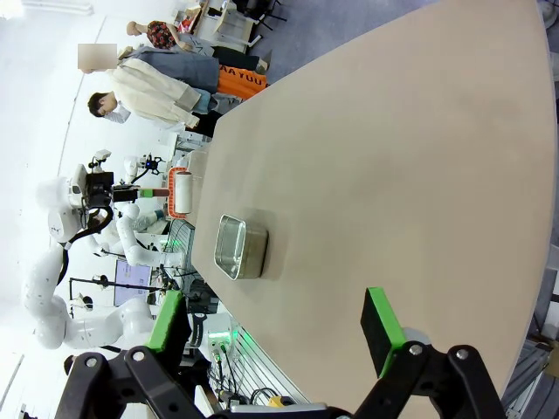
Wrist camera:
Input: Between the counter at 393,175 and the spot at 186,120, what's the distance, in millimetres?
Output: around 1669 mm
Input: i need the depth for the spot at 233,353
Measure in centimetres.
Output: around 105.3 cm
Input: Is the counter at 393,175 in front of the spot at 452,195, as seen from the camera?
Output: no
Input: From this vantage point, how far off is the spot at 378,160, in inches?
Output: around 15.9 in
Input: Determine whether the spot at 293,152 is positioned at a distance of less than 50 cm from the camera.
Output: no
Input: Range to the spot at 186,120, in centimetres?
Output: around 179.2 cm
